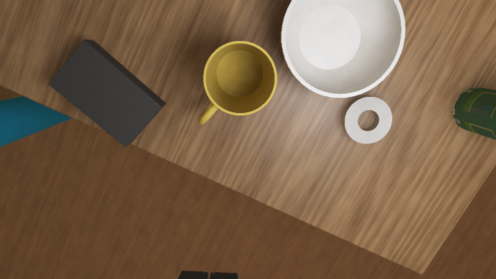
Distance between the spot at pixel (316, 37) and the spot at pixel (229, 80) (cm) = 13.8
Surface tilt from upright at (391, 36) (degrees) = 12
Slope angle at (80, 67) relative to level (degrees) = 0
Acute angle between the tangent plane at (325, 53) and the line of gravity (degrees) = 90
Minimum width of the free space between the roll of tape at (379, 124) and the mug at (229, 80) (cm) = 12.6
